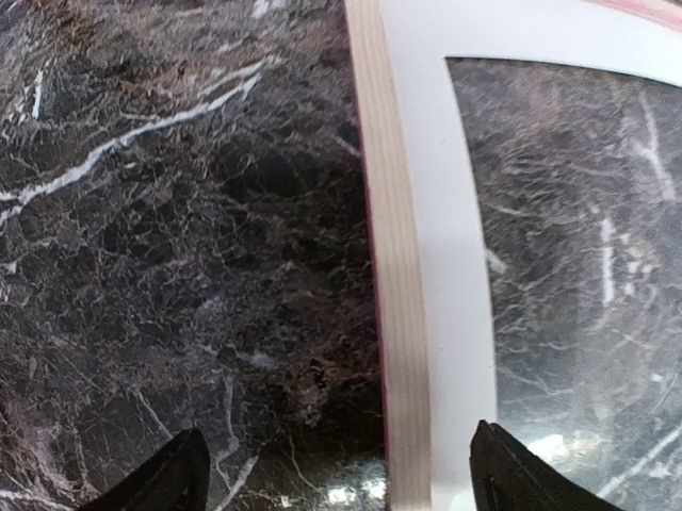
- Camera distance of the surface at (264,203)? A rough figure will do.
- 6 in.
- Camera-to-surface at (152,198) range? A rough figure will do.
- 6 in.
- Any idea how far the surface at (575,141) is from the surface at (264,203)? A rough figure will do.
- 6 in.
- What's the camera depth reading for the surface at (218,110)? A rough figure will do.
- 6 in.
